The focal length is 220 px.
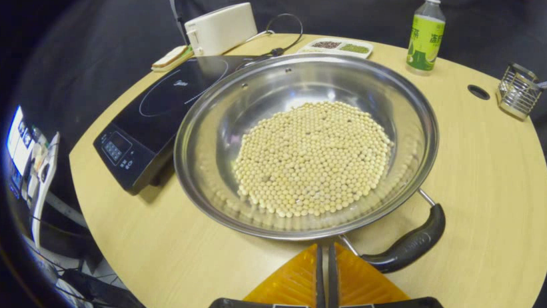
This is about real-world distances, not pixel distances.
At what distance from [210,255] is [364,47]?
57.2 centimetres

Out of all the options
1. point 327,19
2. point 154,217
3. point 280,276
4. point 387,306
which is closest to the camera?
point 387,306

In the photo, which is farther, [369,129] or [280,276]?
[369,129]

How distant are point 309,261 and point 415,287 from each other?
0.115m

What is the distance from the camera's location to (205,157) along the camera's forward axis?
0.238m

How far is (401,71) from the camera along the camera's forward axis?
1.221 ft

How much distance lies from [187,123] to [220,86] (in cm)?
7.2

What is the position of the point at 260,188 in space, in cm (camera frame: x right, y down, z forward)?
(-1.4, 3.9, 22.5)

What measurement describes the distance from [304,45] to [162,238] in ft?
1.980

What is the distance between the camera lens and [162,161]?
27.3 cm

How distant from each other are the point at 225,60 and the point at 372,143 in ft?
1.246

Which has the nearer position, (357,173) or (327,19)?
(357,173)

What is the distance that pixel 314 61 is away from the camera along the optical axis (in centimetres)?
27.6

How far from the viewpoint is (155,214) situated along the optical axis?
0.829ft

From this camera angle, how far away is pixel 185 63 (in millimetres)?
496

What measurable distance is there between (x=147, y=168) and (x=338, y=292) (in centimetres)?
26.6

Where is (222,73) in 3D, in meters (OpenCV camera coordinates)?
(-0.102, -0.175, 0.389)

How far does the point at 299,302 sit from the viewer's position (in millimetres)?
76

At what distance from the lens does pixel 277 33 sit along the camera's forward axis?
2.417 feet

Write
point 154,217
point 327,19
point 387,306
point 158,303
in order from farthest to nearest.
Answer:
point 327,19
point 154,217
point 158,303
point 387,306

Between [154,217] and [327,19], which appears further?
[327,19]

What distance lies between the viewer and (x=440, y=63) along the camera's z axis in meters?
0.383

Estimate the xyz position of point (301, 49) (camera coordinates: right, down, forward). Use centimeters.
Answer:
(5.6, -30.4, 49.6)
